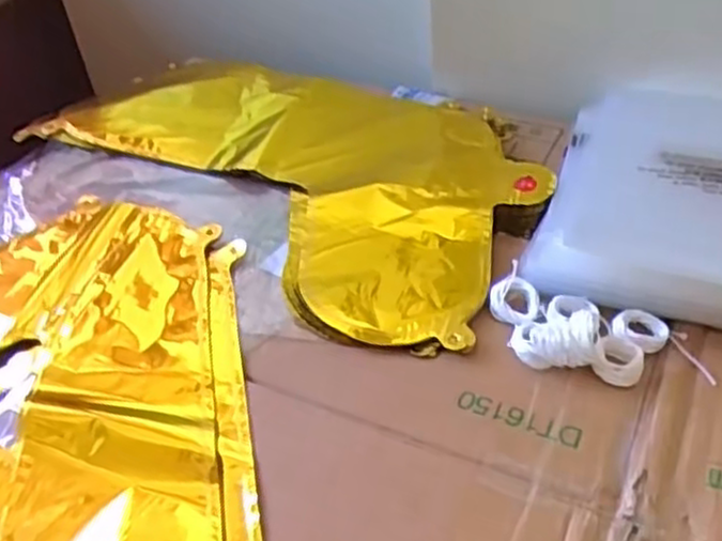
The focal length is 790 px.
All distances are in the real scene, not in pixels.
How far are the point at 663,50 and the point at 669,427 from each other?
45.8cm

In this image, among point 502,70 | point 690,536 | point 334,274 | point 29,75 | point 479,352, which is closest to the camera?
point 690,536

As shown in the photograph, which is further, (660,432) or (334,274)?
(334,274)

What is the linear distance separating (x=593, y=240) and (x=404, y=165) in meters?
0.156

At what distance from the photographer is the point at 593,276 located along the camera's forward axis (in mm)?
458

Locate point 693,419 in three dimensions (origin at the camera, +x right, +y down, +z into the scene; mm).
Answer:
(166, 74, 394)

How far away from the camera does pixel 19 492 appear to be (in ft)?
1.299

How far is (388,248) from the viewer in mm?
497

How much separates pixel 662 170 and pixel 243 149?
0.303 m

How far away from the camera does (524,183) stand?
52.5 centimetres

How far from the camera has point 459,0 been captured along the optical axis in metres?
0.659

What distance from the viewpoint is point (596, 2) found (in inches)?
28.01

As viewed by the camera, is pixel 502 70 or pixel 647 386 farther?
pixel 502 70

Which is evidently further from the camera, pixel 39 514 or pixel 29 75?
pixel 29 75

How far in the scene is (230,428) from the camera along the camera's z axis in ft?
1.357

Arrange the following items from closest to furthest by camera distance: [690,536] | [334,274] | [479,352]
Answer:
[690,536] < [479,352] < [334,274]

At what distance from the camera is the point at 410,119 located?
0.620 metres

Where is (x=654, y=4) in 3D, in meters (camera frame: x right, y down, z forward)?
(0.265, -0.241, 0.716)

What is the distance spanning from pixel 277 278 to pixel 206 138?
0.204 m

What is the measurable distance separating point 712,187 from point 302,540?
335mm

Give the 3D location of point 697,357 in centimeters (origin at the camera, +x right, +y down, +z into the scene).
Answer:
(18.0, 4.7, 42.3)

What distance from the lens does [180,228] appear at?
53.5cm

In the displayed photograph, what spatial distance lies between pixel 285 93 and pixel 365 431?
362 mm
